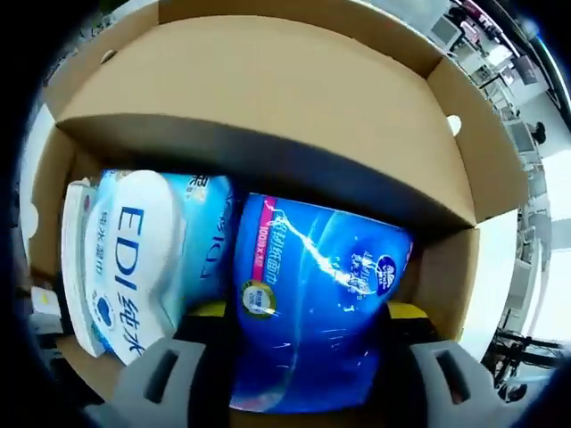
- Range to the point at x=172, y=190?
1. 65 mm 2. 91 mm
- 1. 65 mm
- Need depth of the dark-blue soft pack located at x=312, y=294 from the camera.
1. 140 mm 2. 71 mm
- 2. 71 mm
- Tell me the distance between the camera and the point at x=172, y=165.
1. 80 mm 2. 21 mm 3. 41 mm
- 1. 80 mm
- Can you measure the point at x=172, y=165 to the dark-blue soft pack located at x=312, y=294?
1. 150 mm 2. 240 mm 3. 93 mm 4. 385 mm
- 3. 93 mm
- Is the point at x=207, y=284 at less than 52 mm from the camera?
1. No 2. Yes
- 1. No
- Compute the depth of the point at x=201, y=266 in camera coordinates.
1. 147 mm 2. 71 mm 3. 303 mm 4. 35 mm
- 2. 71 mm
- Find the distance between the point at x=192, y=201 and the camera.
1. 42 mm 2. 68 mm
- 2. 68 mm
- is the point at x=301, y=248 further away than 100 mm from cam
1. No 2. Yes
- 1. No
